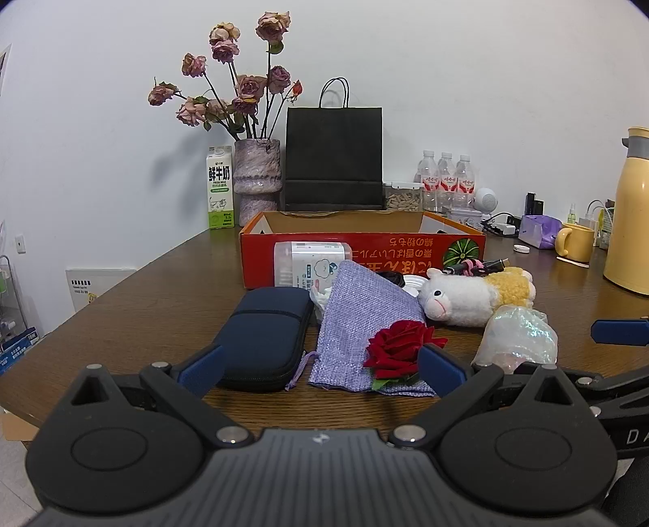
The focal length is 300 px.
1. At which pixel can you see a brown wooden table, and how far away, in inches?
(162, 292), 15 inches
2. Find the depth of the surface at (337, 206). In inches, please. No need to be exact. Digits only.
31
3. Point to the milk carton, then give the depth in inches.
(220, 187), 31 inches
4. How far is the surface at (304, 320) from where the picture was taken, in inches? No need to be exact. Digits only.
10
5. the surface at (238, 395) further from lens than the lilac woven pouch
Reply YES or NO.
NO.
